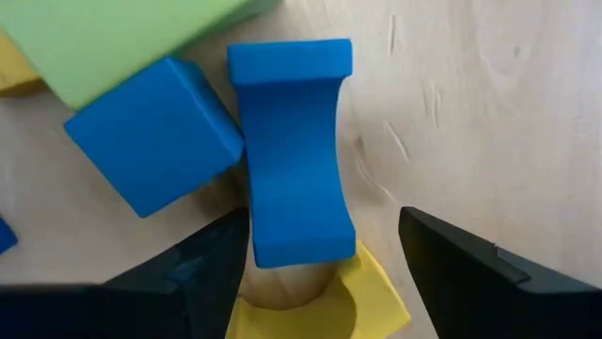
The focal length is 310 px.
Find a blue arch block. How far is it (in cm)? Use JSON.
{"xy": [287, 74], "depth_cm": 7.2}
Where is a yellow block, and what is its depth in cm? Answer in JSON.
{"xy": [358, 311], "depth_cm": 9.9}
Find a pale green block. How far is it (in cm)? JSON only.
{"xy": [88, 41], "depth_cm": 6.4}
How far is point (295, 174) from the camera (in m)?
0.090
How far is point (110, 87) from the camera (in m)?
0.068
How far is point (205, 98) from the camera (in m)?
0.080
